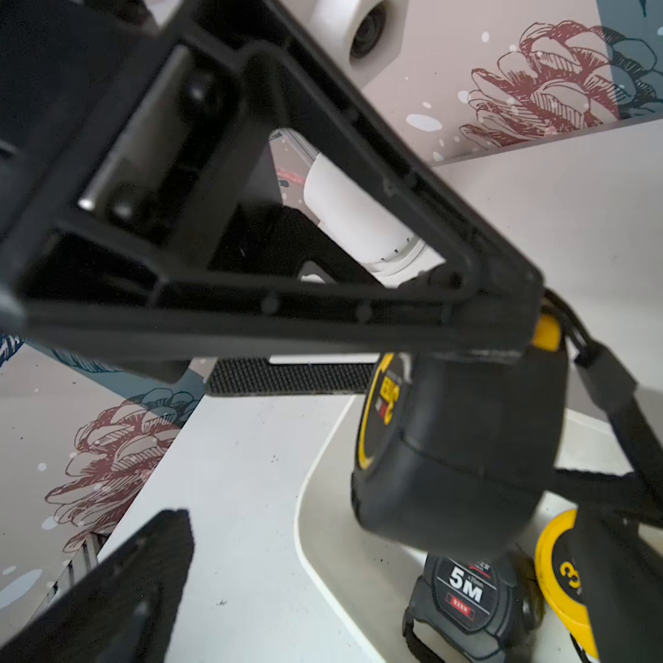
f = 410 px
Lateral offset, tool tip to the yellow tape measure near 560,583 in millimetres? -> Approximately 99 mm right.
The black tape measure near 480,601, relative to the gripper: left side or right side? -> Hmm, right.
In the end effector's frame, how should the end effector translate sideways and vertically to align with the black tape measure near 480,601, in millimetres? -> Move the gripper 56 mm right and 160 mm down.
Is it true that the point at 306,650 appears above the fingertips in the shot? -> No.
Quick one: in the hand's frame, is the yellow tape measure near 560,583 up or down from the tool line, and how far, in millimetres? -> Go 146 mm down.
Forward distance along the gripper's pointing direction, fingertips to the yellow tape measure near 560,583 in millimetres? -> 74 mm along the approach axis.
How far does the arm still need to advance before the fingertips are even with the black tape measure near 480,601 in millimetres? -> About 72 mm.
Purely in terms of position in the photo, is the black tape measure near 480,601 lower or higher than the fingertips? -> In the photo, the black tape measure near 480,601 appears lower than the fingertips.
